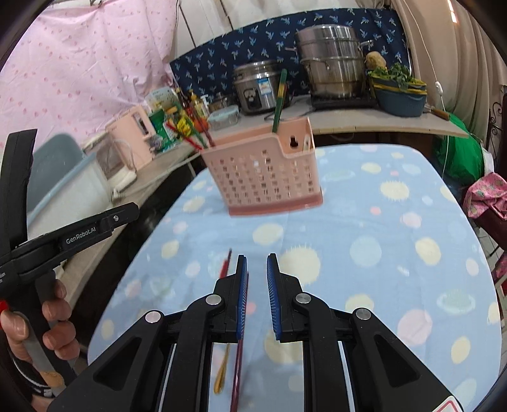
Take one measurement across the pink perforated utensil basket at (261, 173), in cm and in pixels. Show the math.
True size ≈ 15.8 cm
Edges: (253, 127), (270, 213)
Size in the image = √((270 - 253)² + (213 - 127)²) = 88 px
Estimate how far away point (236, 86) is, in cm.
79.4
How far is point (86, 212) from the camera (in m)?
0.384
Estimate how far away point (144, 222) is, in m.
0.620
